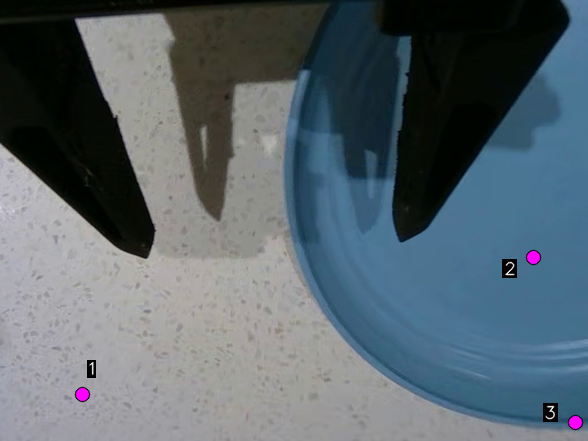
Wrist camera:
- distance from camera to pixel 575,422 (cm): 16.3
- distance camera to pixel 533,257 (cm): 16.9
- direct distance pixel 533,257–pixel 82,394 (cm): 22.3
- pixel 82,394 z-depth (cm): 20.4
